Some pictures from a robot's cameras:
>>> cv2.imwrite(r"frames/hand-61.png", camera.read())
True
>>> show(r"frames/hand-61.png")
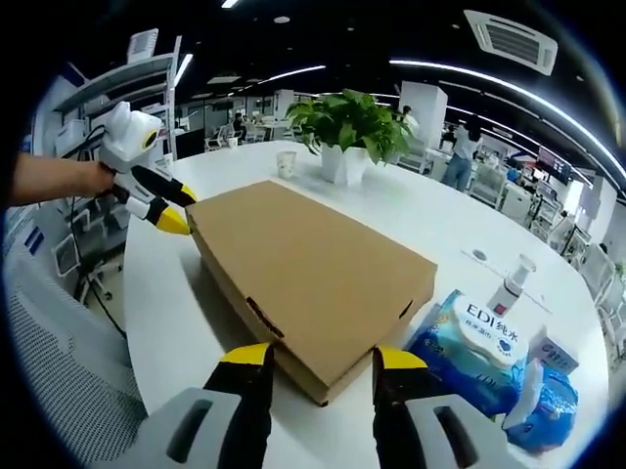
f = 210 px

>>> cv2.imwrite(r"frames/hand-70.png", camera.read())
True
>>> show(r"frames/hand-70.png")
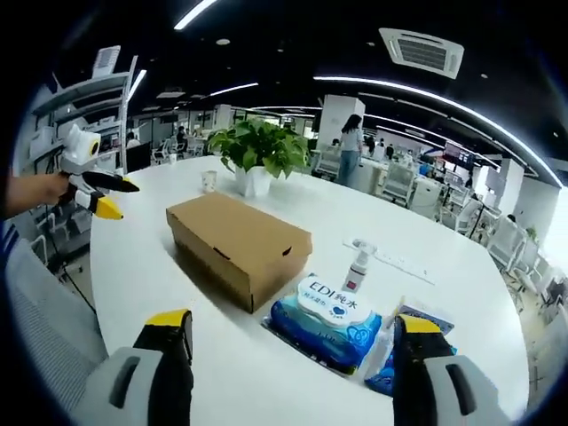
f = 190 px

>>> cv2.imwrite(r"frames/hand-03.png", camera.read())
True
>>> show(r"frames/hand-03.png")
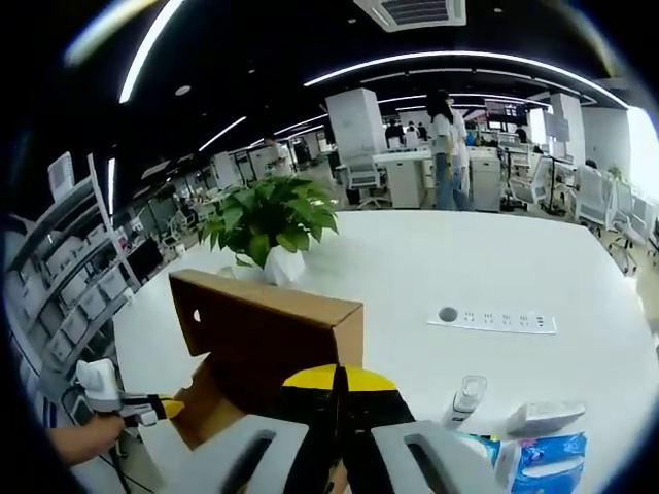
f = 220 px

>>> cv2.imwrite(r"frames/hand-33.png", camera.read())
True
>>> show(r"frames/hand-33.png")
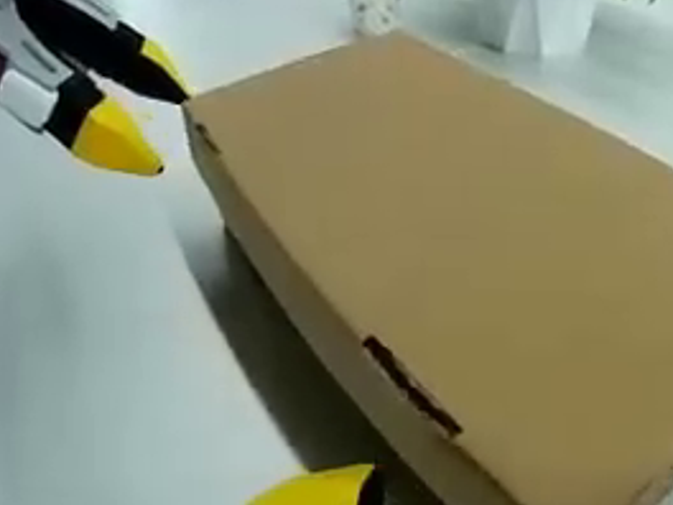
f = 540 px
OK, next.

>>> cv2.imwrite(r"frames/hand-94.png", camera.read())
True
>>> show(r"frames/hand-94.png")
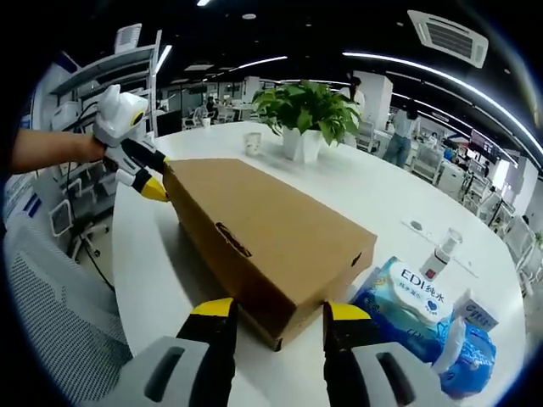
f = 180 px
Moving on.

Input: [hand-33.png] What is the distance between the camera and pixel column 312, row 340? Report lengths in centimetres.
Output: 18.2 cm.
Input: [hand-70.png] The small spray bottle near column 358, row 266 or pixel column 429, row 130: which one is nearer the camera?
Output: The small spray bottle near column 358, row 266.
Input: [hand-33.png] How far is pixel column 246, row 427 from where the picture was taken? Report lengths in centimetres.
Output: 24.1 cm.
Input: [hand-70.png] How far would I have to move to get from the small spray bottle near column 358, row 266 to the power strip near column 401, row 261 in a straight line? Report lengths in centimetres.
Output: 27.2 cm.
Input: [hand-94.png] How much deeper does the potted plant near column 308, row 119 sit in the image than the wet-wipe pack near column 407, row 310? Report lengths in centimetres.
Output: 31.7 cm.
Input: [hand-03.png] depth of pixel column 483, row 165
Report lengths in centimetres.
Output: 215.8 cm.
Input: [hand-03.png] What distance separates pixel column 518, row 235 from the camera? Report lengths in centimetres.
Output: 55.6 cm.
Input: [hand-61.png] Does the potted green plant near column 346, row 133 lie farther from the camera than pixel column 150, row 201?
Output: Yes.
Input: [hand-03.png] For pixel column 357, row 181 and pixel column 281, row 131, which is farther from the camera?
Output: Pixel column 281, row 131.
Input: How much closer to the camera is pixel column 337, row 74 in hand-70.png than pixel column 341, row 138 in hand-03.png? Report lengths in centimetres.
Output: 184.4 cm.
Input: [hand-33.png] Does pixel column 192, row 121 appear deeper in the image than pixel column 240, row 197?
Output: Yes.
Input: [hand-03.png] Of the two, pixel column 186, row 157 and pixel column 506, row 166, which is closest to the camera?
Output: Pixel column 506, row 166.
